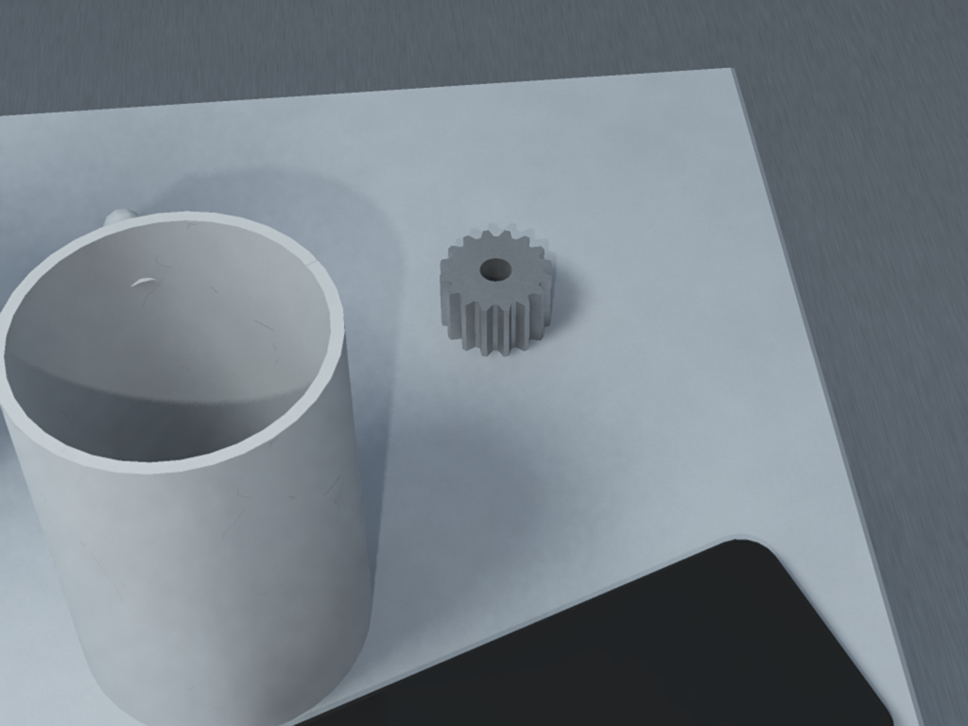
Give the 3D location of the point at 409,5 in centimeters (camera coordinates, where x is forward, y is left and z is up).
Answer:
(179.5, 7.5, 36.4)

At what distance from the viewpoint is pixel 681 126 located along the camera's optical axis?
1.949ft

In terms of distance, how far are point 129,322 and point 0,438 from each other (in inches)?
3.92

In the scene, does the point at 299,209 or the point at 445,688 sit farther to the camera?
the point at 299,209

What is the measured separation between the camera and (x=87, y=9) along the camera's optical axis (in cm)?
179.4

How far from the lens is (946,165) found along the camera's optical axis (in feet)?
5.35

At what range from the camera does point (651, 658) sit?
44.9 centimetres

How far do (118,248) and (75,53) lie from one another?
4.604ft

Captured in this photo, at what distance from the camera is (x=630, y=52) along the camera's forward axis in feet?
5.72

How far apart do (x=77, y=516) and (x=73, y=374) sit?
0.06 m

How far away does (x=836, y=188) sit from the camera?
5.292ft

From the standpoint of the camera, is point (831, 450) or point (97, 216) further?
point (97, 216)

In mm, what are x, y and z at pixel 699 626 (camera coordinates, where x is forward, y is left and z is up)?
(455, -55, -68)

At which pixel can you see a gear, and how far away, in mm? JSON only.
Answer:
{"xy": [495, 293], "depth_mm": 516}

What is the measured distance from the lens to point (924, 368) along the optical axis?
1470 mm

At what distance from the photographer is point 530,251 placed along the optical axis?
52.7 centimetres

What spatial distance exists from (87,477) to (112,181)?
232 millimetres
